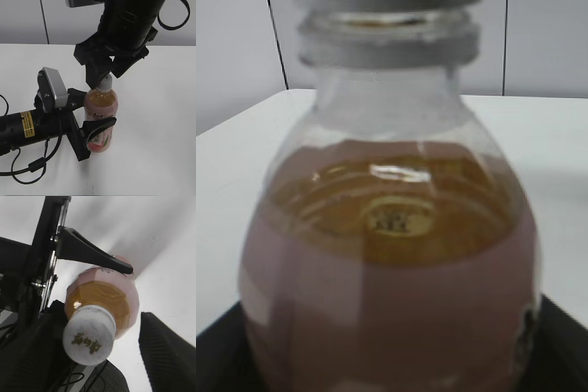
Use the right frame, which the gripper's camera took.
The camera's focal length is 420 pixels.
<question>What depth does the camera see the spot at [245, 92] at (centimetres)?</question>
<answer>Around 69.3 cm.</answer>
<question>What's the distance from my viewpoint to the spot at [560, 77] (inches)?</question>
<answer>Around 22.6 in.</answer>
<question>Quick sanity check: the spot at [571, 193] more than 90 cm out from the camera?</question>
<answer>No.</answer>
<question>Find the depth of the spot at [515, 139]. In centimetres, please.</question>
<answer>Around 47.8 cm.</answer>
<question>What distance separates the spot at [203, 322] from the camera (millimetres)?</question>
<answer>Around 288 mm.</answer>
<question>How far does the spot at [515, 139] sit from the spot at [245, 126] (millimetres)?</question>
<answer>Around 367 mm.</answer>
